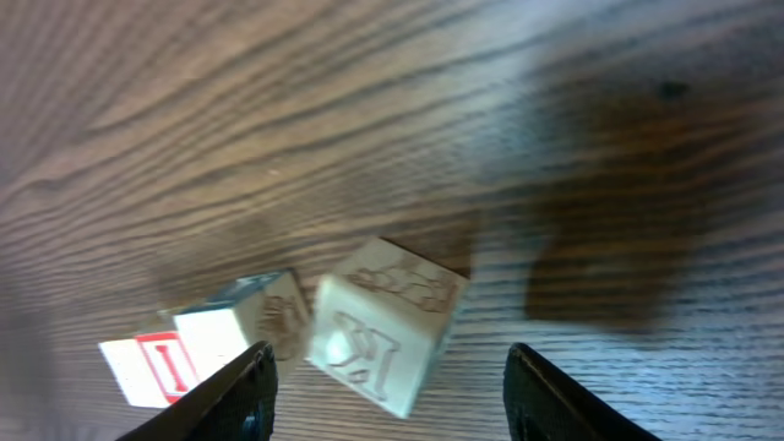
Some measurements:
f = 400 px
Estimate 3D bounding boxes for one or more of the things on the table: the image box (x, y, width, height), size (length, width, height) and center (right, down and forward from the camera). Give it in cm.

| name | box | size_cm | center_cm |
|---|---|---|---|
| wooden block | [309, 239, 159, 179] | [3.2, 2.6, 3.0] | [0.0, 2.6, 10.8] |

